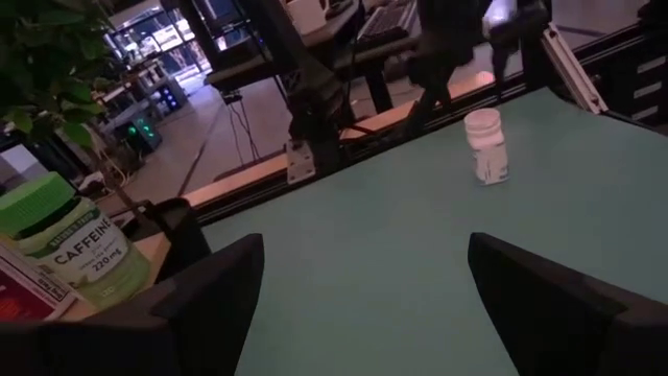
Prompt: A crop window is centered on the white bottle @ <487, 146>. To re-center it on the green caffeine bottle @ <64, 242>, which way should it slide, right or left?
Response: left

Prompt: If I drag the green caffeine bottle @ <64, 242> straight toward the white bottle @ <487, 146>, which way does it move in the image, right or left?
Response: right

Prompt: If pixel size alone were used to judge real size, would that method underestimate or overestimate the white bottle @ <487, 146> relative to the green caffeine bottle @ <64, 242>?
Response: underestimate

